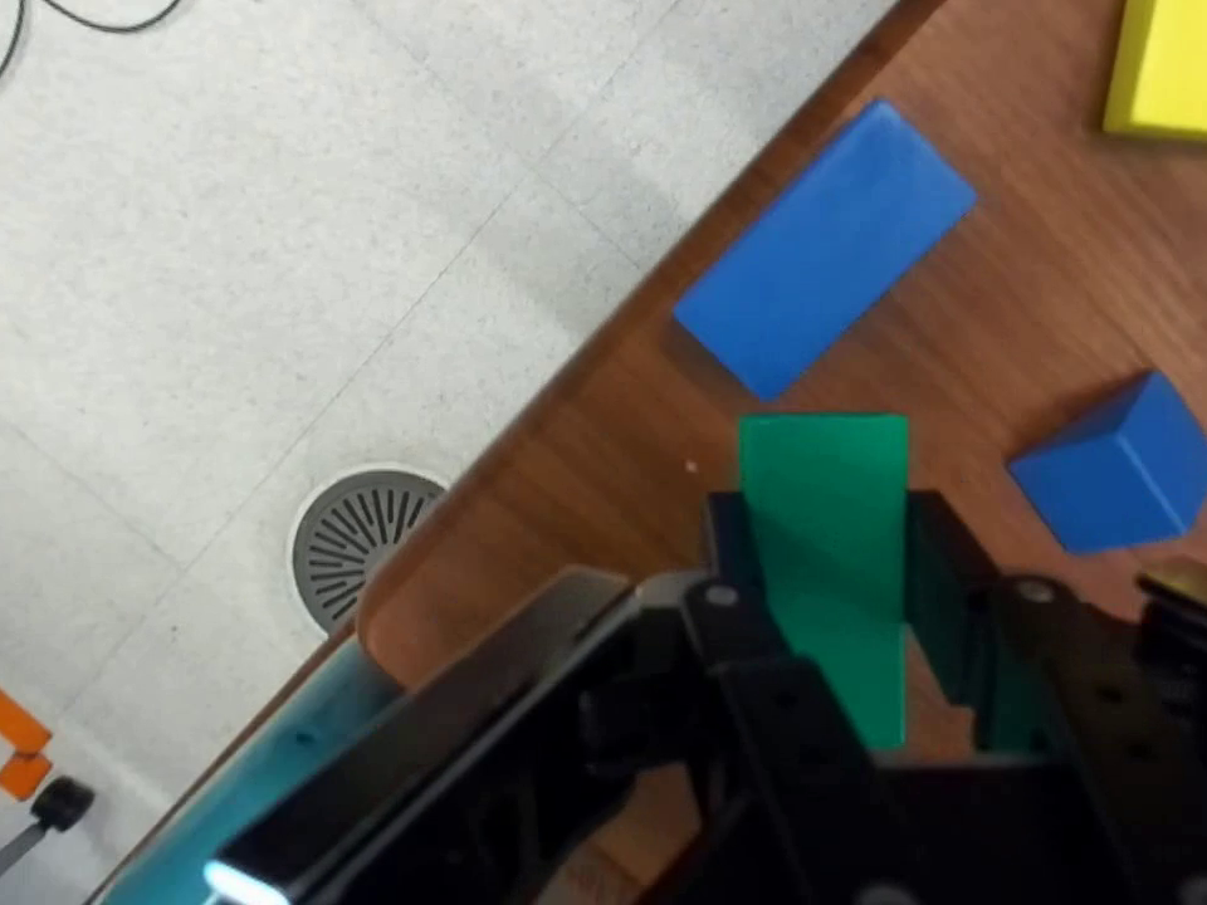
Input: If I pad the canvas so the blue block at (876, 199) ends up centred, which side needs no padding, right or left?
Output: left
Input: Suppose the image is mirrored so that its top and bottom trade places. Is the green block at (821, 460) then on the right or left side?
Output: right
